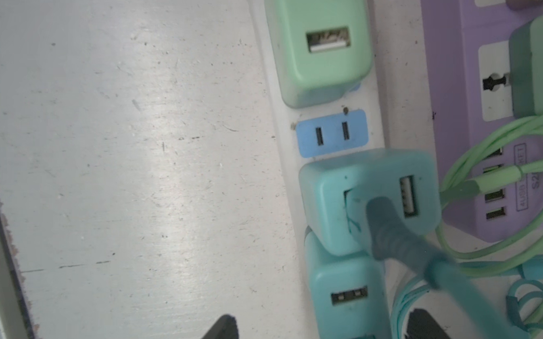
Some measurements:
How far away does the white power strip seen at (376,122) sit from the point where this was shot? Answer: Roughly 11.2 centimeters.
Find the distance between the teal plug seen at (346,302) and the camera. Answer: Roughly 8.6 centimeters.
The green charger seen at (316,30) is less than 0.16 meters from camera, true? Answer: Yes.
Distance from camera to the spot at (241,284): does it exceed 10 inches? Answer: No.
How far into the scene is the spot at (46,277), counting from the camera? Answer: Roughly 16.3 centimeters.
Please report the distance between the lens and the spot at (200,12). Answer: Roughly 14.7 centimeters.
